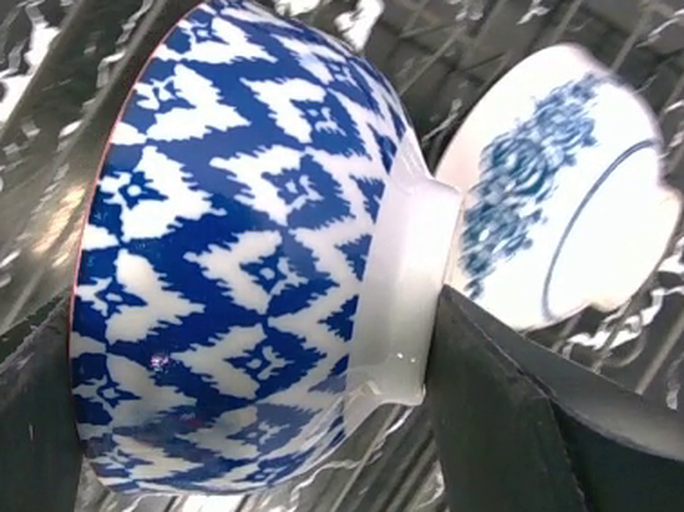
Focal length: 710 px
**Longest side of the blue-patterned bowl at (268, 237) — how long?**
96 millimeters.

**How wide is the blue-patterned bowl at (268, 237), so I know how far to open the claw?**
65 millimeters.

